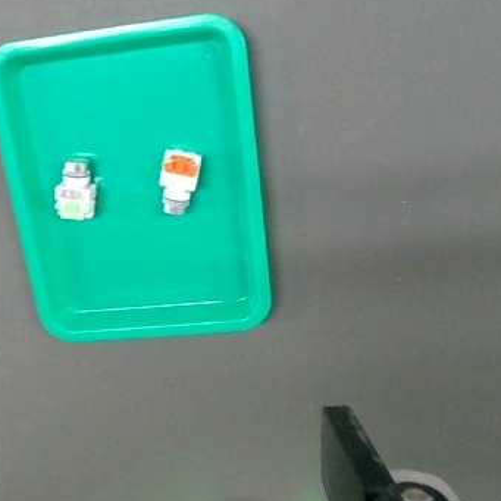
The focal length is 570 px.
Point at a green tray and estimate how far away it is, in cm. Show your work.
Location: (116, 96)
Endpoints: (110, 28), (154, 335)
Size in the image = sqrt((154 - 110)^2 + (335 - 28)^2) = 310 px
True size ≈ 33.0 cm
Distance = focal length * true size / size in the image = 570 * 33.0 / 310 = 60.7 cm
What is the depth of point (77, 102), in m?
0.598
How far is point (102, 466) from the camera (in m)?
0.742
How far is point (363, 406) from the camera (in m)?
0.671
